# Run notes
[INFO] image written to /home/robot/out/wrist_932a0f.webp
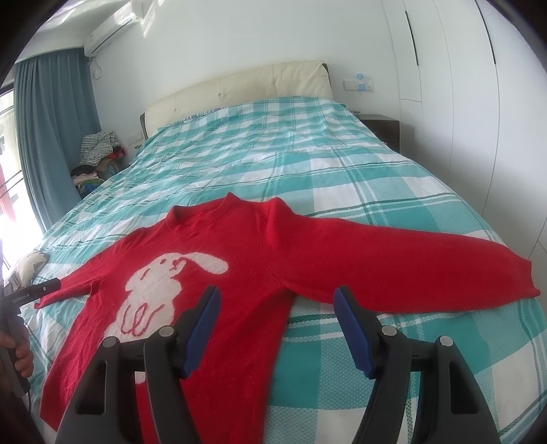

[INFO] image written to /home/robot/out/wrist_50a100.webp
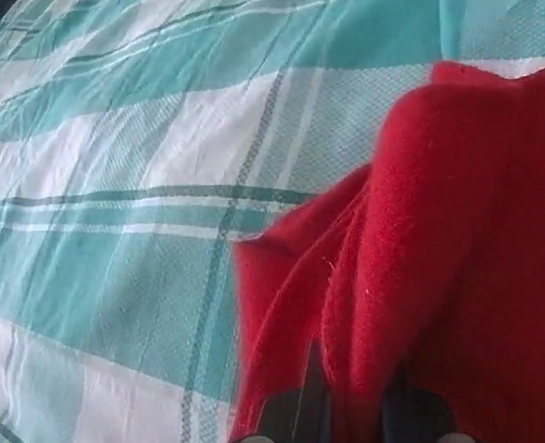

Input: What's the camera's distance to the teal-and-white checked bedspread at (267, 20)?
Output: 30.8 cm
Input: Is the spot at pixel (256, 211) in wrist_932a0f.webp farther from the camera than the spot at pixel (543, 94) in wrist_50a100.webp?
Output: yep
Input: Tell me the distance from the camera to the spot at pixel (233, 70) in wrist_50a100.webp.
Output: 29.3 cm
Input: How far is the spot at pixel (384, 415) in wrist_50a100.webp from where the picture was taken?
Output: 8.1 cm
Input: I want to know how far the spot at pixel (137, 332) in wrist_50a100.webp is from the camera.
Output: 23.5 cm
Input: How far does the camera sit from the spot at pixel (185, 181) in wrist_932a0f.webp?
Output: 61.8 cm
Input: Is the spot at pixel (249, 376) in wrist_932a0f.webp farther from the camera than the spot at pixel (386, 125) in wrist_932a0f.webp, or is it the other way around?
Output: the spot at pixel (386, 125) in wrist_932a0f.webp
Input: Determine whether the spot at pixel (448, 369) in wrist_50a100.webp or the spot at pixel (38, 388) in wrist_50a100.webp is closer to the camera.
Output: the spot at pixel (448, 369) in wrist_50a100.webp
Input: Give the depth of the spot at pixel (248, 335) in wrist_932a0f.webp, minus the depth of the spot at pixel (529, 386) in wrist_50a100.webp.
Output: 8.9 cm
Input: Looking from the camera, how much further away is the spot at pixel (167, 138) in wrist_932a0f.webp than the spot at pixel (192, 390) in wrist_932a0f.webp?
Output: 119.2 cm
